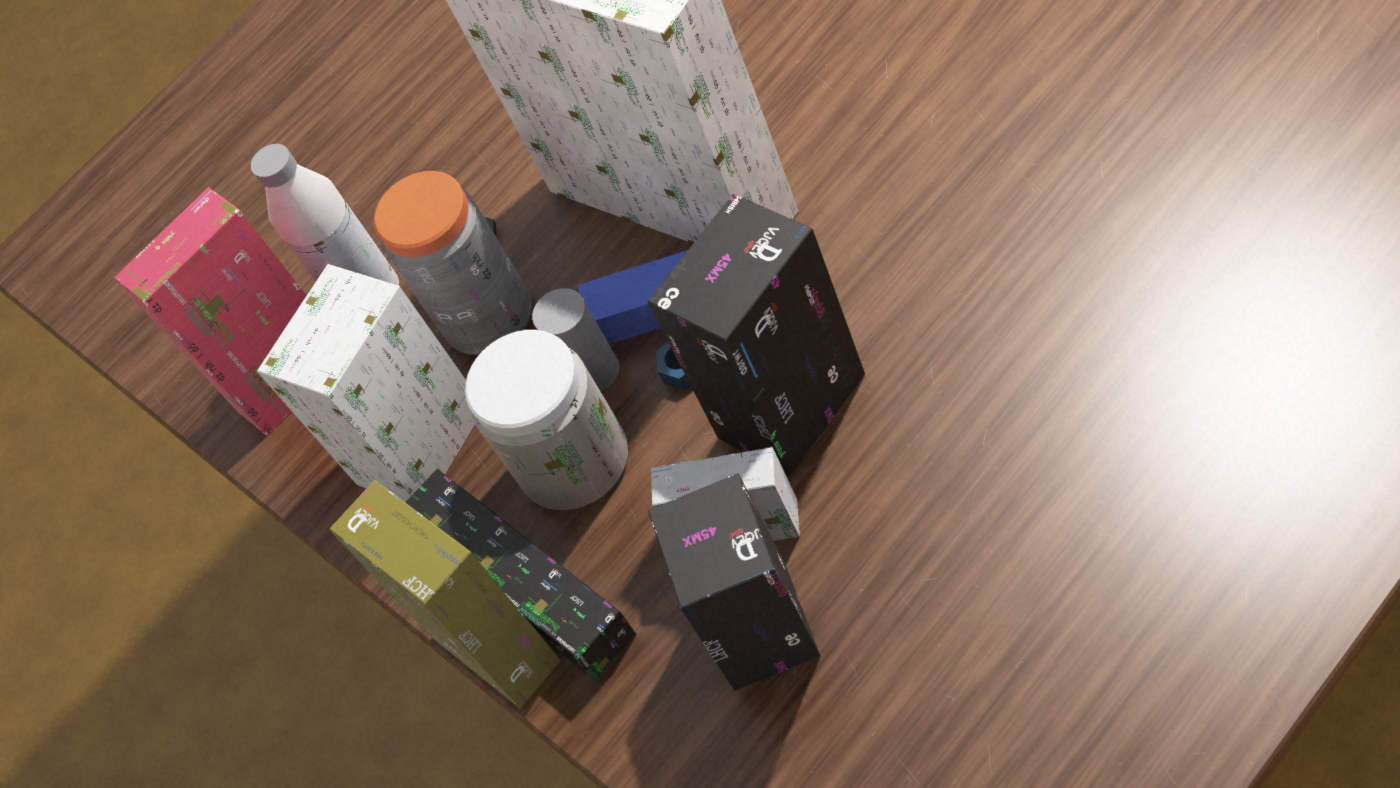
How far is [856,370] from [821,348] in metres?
0.063

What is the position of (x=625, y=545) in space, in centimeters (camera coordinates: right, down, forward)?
(-5.2, 10.5, 126.4)

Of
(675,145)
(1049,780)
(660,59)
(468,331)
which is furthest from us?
(468,331)

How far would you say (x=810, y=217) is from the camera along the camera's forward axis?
1.370m

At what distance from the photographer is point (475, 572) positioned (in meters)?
1.107

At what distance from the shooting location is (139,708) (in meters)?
2.370

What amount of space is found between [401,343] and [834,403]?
0.302 metres

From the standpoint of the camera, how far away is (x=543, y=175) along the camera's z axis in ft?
4.702

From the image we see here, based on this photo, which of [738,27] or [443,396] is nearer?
[443,396]

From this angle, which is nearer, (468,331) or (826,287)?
(826,287)

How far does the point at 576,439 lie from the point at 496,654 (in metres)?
0.156

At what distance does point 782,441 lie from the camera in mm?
1227

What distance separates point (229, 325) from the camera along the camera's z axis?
1.316 metres

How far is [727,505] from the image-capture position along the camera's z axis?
110.5 centimetres

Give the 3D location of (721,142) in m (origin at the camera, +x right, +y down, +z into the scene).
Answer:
(0.015, -0.173, 1.249)

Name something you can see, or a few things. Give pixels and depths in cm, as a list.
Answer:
- jar (546, 419): 119.7 cm

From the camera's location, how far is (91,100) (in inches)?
119.21

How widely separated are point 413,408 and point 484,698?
1.032m
